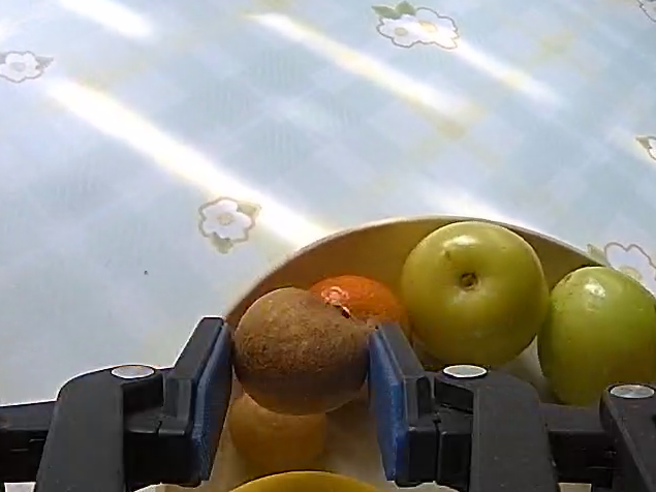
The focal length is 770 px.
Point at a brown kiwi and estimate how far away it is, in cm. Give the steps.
Location: (300, 352)
Opposite edges: (301, 289), (301, 413)
Apparent size = 413 - 289 = 124 px
Physical size ≈ 2.5 cm
Distance from the camera = focal length × physical size / apparent size = 770 × 2.5 / 124 = 15.5 cm
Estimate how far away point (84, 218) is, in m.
0.259
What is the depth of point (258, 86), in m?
0.325
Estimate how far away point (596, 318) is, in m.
0.220
